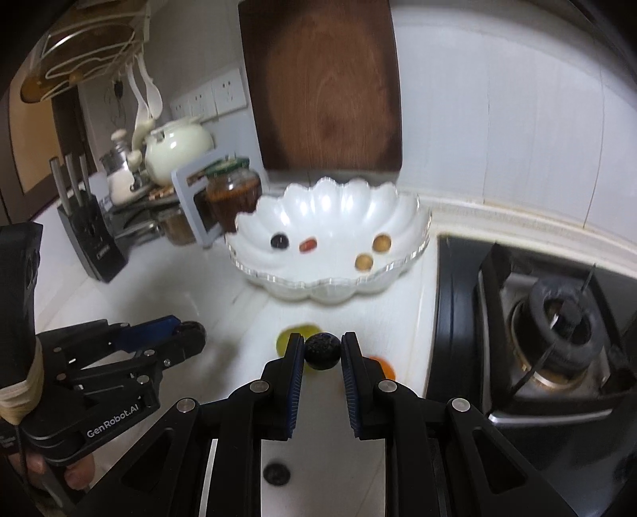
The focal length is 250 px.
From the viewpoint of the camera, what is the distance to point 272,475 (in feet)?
0.464

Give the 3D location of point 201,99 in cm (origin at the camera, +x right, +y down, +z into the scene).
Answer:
(-27.4, -39.7, 40.4)

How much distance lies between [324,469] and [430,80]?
498 millimetres

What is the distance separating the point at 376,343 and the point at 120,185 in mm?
622

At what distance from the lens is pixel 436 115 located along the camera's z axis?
0.301 m

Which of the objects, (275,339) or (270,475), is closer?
(270,475)

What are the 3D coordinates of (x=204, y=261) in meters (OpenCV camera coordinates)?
(-0.216, -0.022, 0.414)

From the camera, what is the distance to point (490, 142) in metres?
0.286

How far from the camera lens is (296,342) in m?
0.110

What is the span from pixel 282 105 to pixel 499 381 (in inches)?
18.97

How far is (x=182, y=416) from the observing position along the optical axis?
55mm

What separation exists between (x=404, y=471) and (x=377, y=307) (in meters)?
0.245

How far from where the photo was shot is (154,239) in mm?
547

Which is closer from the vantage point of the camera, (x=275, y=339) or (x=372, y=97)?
(x=275, y=339)

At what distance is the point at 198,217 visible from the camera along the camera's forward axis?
40.0 centimetres

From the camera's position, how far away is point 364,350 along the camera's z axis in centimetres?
24.0

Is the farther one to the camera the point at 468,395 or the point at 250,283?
the point at 250,283
